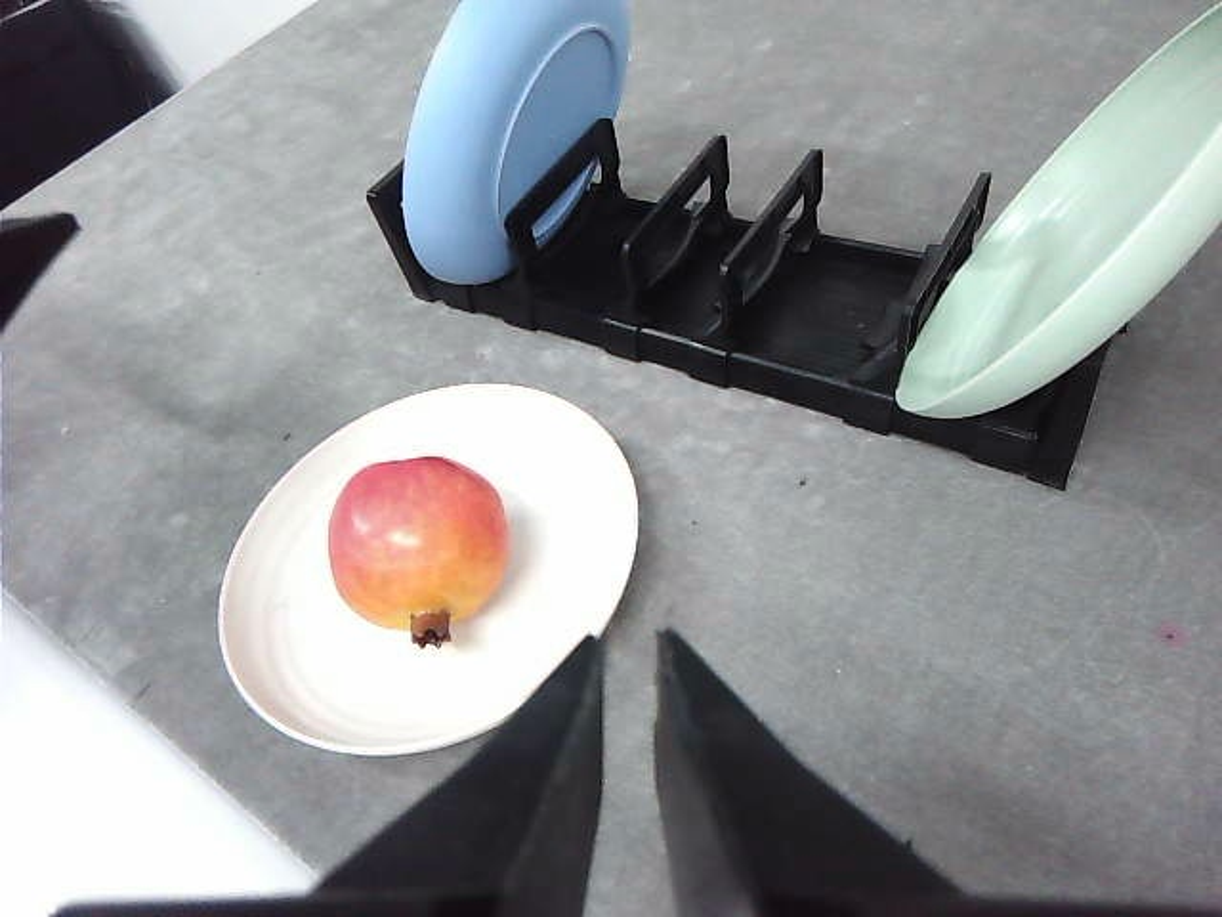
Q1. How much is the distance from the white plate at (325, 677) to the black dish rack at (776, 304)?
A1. The estimated distance from the black dish rack at (776, 304) to the white plate at (325, 677) is 12.1 inches.

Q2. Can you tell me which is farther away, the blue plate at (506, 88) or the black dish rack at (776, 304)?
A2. Between the blue plate at (506, 88) and the black dish rack at (776, 304), the more distant from the lens is the black dish rack.

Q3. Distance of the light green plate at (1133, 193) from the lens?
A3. The range from the camera to the light green plate at (1133, 193) is 14.8 inches.

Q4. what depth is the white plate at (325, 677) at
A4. The depth of the white plate at (325, 677) is 15.4 inches.

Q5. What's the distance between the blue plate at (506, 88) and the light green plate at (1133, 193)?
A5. As the crow flies, the blue plate at (506, 88) to the light green plate at (1133, 193) is 11.3 inches.

